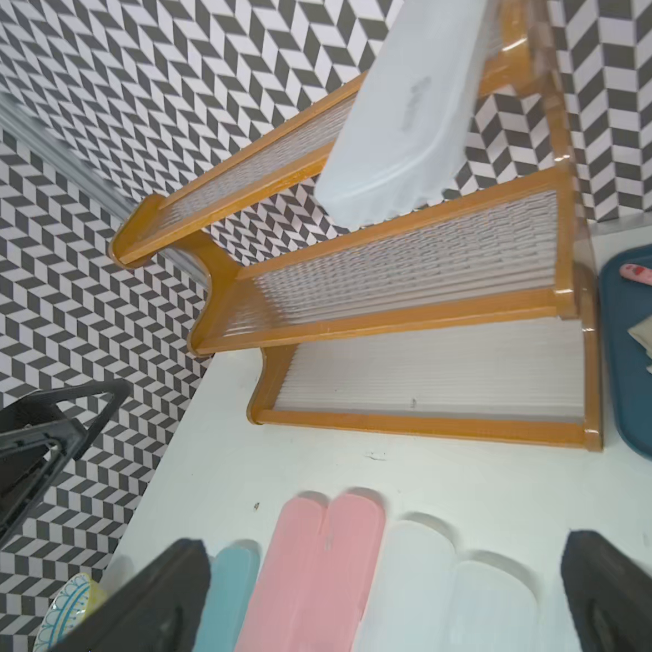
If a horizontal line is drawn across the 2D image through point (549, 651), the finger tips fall above it.
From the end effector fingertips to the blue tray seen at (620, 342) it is 37.7 cm.
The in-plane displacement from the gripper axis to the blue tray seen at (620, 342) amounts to 25.6 cm to the right and 8.6 cm down.
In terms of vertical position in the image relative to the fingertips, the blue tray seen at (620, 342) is further up.
